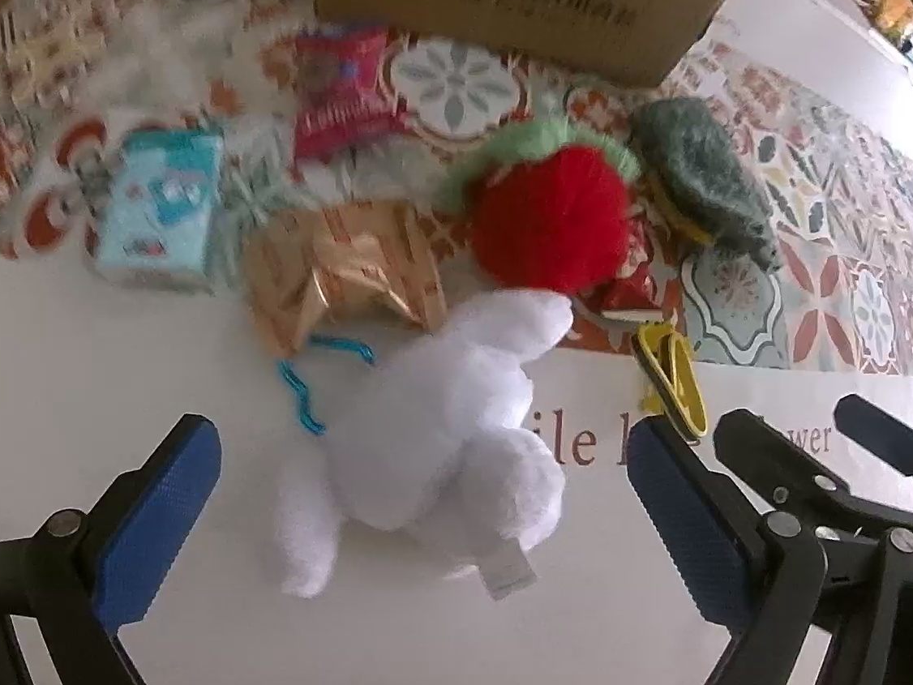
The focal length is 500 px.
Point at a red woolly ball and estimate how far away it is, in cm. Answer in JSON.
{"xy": [548, 223], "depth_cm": 19.5}
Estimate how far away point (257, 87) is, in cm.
25.7
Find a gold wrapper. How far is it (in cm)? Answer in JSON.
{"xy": [345, 259], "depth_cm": 19.2}
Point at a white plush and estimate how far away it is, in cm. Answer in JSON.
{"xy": [430, 454], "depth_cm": 15.5}
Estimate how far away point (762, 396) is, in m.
0.24
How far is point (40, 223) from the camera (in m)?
0.21
